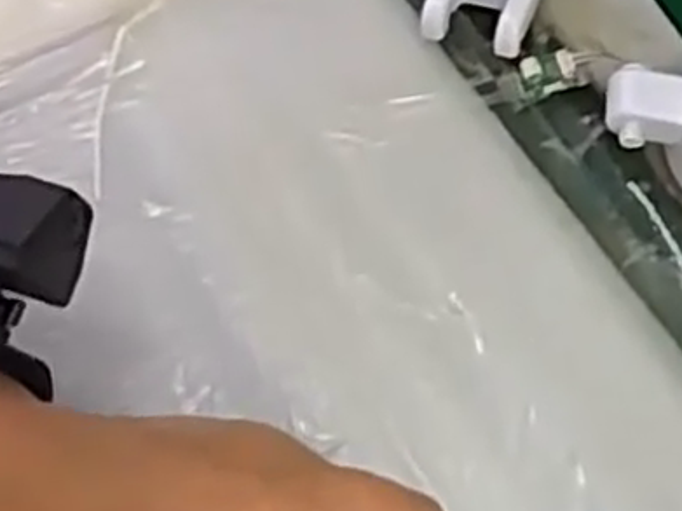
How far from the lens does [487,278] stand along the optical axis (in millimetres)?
407

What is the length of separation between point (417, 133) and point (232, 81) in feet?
0.235

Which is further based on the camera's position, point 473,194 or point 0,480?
point 473,194

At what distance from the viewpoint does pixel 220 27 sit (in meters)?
0.436

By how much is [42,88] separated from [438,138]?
0.481 feet

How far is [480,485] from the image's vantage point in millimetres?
390

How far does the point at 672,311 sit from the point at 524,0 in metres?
0.124

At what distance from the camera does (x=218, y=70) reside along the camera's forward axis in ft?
1.413

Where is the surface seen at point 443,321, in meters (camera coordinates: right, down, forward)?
(0.035, 0.023, 0.403)

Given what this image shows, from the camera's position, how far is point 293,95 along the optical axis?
0.429 metres

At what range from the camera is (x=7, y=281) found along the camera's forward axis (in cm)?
29.5

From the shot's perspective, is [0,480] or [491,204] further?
[491,204]

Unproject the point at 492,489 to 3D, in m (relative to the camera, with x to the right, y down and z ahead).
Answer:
(0.050, 0.076, 0.389)

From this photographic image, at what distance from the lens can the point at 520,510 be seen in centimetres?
38.7

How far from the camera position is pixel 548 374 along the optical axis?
1.303 ft

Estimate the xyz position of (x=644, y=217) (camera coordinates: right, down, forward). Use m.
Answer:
(0.111, -0.014, 0.423)

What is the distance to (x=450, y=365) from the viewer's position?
39.8 cm

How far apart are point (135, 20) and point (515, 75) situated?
14.5 cm

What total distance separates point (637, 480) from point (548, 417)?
1.36 inches

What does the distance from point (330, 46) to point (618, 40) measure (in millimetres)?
112
